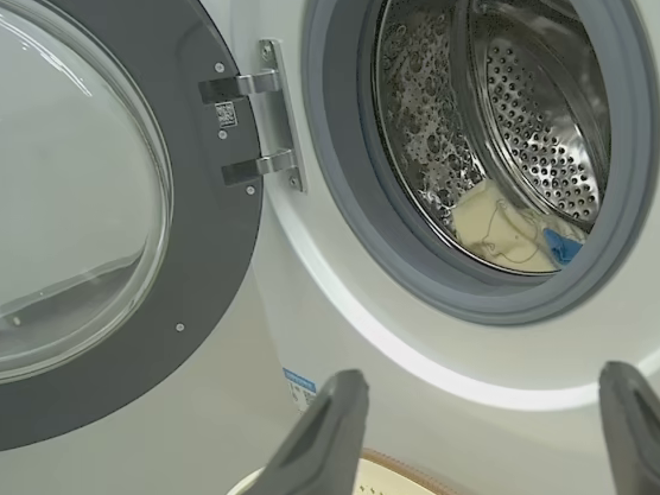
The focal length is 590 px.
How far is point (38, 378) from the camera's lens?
21.61 inches

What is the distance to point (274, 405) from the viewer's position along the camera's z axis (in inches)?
37.24

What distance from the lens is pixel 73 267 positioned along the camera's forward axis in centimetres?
51.5

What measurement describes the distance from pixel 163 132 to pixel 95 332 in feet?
0.565

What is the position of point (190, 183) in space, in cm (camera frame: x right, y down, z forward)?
(-11.5, -5.3, 55.5)

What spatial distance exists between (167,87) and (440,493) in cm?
42.8

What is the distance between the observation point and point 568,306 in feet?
1.432

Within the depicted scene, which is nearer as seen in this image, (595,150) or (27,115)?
(27,115)

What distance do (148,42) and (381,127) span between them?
0.213m

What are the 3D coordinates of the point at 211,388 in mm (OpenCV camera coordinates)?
(-189, 232, 1019)

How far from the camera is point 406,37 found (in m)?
0.666

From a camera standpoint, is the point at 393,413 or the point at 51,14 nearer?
the point at 51,14

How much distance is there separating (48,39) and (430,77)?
40.2cm

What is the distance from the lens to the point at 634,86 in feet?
1.079

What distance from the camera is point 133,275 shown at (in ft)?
1.795

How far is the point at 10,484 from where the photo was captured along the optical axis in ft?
2.969

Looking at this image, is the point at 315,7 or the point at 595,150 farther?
the point at 595,150

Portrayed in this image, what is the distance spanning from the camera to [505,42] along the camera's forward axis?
69.4 centimetres

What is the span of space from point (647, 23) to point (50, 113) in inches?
15.72

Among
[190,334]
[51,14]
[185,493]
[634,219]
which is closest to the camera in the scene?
[634,219]

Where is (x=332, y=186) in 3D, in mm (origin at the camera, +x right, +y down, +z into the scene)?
(4, -57, 581)

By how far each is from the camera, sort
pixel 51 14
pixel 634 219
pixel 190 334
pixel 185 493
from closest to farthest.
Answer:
pixel 634 219
pixel 51 14
pixel 190 334
pixel 185 493

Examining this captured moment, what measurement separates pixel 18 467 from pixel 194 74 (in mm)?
689
